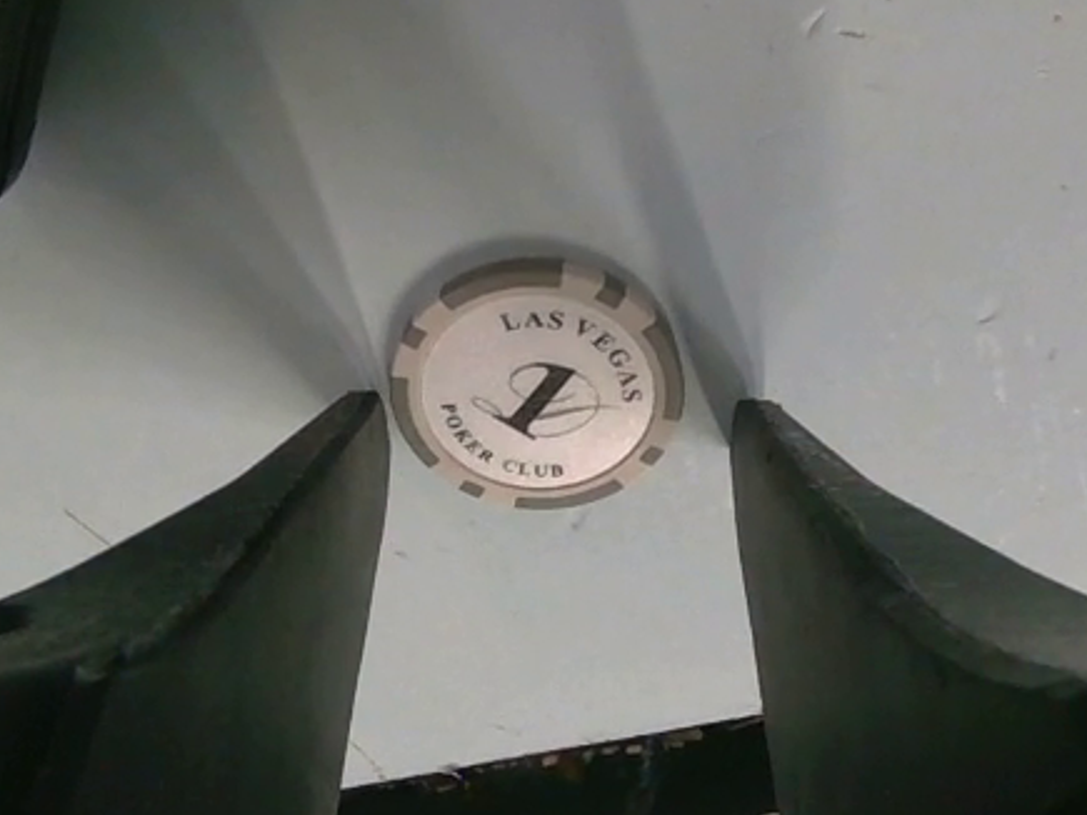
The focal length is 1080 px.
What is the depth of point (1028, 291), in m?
0.141
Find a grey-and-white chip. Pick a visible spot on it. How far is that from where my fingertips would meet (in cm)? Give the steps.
Where the fingertips would meet: at (549, 420), depth ≈ 14.9 cm
Grey-and-white chip: at (533, 366), depth ≈ 14.5 cm
Ahead = object depth - fingertip depth = 14.5 - 14.9 = -0.4 cm
Right of the fingertips ≈ -0.2 cm
Down from the fingertips ≈ -0.8 cm
Total distance = √(ahead² + right² + down²) = √((-0.4)² + (-0.2)² + (-0.8)²) = 0.9 cm
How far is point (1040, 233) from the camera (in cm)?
13.6
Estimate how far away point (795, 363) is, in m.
0.147
